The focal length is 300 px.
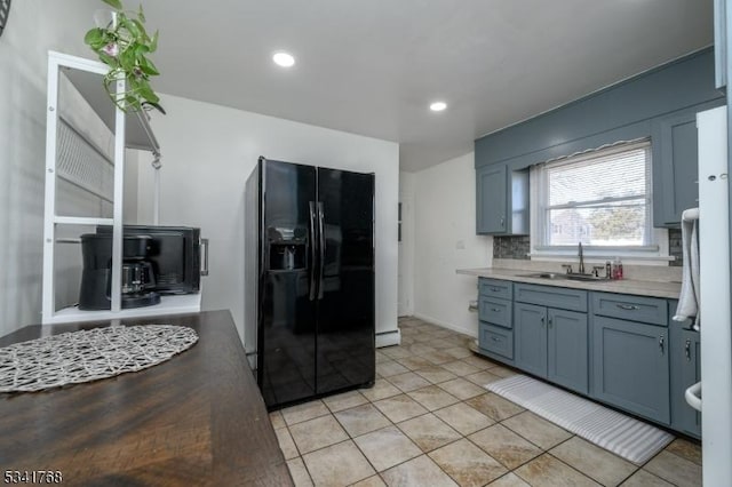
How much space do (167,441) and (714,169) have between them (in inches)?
64.5

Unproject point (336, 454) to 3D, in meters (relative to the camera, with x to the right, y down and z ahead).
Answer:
(-0.17, 1.25, 1.76)

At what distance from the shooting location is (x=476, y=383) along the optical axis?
2656mm

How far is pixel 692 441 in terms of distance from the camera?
6.10ft

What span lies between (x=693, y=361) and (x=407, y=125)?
290 centimetres

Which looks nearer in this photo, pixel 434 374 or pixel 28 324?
pixel 28 324

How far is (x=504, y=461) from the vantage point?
1.71m

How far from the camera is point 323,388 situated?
2383mm

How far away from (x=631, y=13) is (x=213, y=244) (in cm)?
341

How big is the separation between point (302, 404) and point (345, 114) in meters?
2.66

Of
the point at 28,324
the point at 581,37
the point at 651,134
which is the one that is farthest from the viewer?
the point at 651,134

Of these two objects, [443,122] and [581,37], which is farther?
[443,122]

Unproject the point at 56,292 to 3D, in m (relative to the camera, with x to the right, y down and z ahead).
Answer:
(-1.42, 0.22, 1.37)

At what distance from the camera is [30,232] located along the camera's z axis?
3.66 ft

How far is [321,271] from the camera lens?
92.7 inches

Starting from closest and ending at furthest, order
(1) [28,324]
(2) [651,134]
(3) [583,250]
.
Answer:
1. (1) [28,324]
2. (2) [651,134]
3. (3) [583,250]

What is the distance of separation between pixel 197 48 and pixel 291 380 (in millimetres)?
2430

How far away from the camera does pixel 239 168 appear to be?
115 inches

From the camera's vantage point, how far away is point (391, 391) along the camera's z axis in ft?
8.29

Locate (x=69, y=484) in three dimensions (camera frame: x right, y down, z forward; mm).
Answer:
(-378, 306, 379)

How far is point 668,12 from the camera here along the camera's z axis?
169 cm

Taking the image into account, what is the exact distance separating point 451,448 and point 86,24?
316 centimetres

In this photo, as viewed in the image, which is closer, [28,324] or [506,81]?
[28,324]
